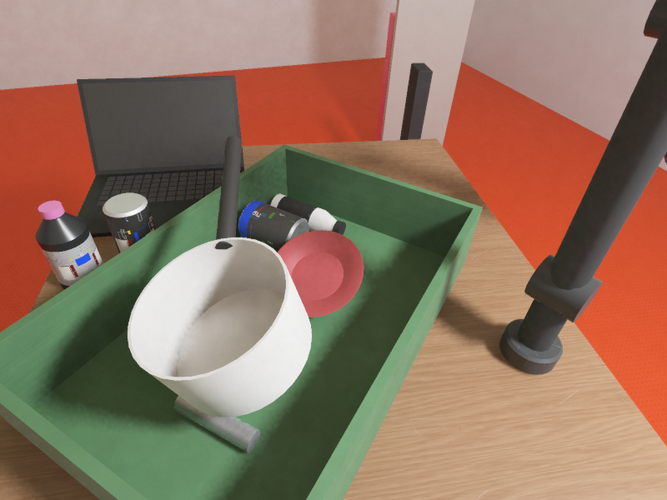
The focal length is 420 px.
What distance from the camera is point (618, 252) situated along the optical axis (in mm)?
2118

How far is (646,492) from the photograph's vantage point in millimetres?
485

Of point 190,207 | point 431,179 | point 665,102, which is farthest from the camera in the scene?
point 431,179

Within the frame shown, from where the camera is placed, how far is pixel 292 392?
561 millimetres

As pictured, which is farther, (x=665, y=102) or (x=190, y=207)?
(x=190, y=207)

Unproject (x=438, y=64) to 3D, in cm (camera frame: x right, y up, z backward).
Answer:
(56.8, 100.7, -229.8)

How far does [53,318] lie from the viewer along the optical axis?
51.4 centimetres

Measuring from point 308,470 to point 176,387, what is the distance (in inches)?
7.83

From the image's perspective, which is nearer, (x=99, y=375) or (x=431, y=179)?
(x=99, y=375)

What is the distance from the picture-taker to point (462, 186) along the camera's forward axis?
3.207 feet

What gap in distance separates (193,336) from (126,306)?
16.2cm

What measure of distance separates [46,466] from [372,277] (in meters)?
0.507

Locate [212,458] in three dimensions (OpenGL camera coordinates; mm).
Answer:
(-141, -243, -493)

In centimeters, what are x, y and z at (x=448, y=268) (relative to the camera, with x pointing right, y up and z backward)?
(15.8, -2.6, -58.3)

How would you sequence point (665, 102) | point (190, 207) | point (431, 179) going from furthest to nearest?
point (431, 179), point (190, 207), point (665, 102)

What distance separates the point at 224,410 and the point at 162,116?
0.726 metres

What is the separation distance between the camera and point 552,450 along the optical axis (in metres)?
0.518

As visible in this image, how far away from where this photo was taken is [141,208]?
66.3 centimetres

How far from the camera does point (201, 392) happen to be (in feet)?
1.282

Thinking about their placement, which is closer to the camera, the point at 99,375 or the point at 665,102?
the point at 665,102

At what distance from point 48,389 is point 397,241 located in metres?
0.590

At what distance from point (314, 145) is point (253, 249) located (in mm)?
683

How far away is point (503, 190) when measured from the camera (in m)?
2.521
